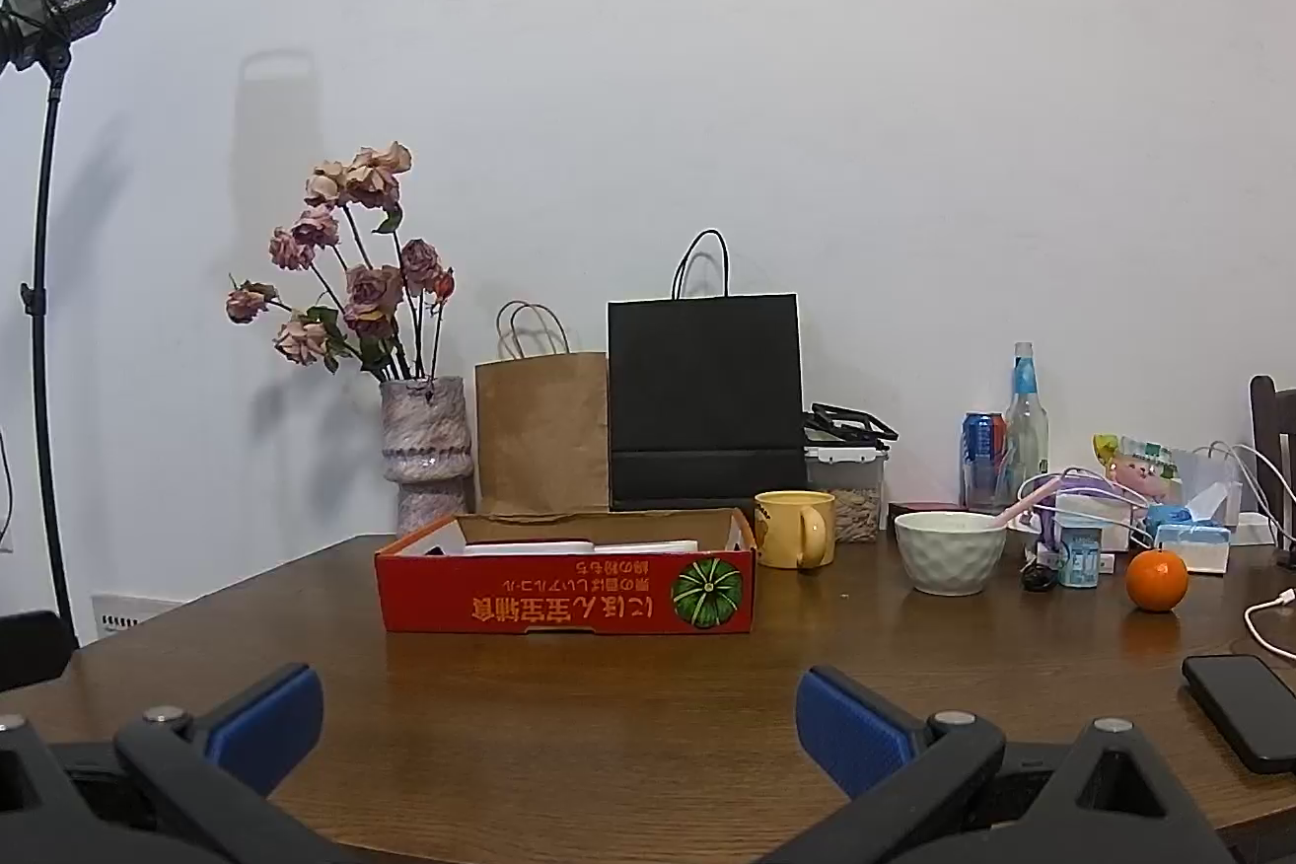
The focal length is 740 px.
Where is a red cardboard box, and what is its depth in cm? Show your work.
Position in the image: (431, 585)
Edge pixels: (377, 579), (754, 570)
Apparent size = √((754 − 377)² + (579 − 570)²) = 377 px
Actual size ≈ 32.5 cm
Depth = focal length × actual size ÷ apparent size = 740 × 32.5 ÷ 377 = 63.8 cm
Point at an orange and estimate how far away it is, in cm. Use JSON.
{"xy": [1154, 580], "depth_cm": 50.2}
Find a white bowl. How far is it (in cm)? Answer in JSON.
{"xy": [952, 553], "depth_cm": 62.5}
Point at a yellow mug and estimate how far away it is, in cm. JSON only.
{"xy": [793, 518], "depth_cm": 79.3}
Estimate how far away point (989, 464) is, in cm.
89.2
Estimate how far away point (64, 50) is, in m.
0.870
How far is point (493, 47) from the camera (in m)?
1.038
